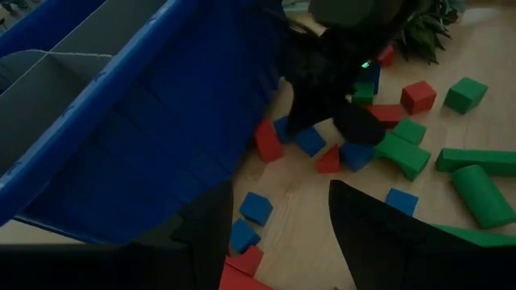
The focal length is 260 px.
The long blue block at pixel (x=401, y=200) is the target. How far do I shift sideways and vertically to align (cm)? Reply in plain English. 14.6cm right and 9.8cm down.
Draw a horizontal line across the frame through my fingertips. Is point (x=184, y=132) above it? Yes.
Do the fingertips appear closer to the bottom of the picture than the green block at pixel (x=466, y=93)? Yes.
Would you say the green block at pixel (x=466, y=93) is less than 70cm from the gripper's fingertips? Yes.
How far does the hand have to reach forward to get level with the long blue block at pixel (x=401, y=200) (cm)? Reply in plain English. 15.3cm along the approach axis.
